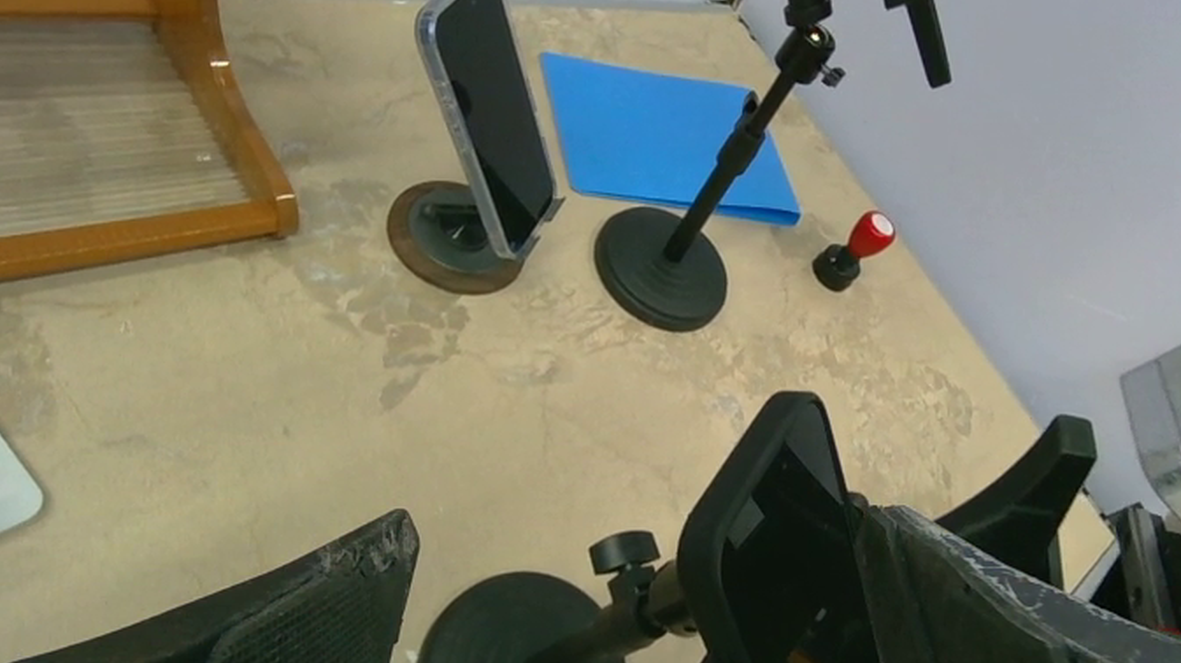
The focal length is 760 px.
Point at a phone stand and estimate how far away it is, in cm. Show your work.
Pixel: (436, 227)
Edges: (409, 190), (485, 293)
Apparent span = sqrt((485 - 409)^2 + (293 - 190)^2) = 128 px
True span: about 8.8 cm
Distance from the camera = focal length * true span / apparent span = 760 * 8.8 / 128 = 52.3 cm
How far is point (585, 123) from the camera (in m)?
0.637
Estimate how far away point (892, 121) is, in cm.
83.1
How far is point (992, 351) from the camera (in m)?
0.828
